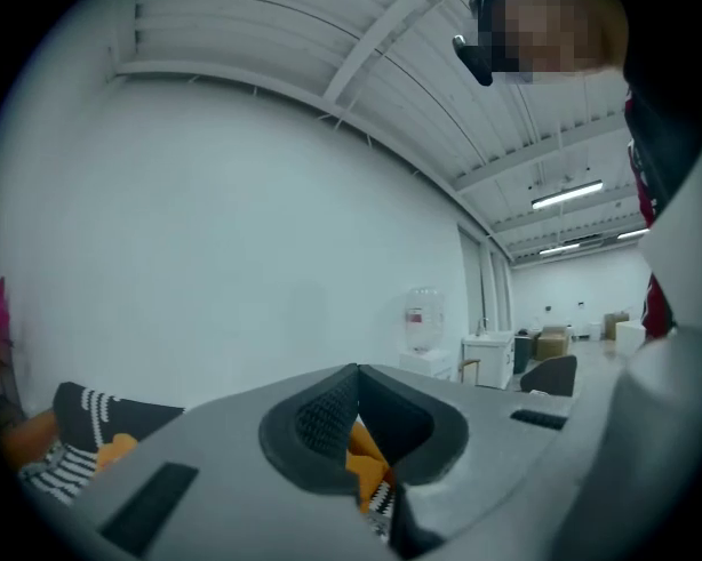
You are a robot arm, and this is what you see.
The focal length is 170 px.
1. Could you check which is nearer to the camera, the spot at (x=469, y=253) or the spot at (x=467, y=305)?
the spot at (x=467, y=305)
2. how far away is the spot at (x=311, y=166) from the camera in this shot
102.5 centimetres
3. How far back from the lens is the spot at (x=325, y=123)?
115.3 centimetres
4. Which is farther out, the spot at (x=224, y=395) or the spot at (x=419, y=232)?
the spot at (x=419, y=232)
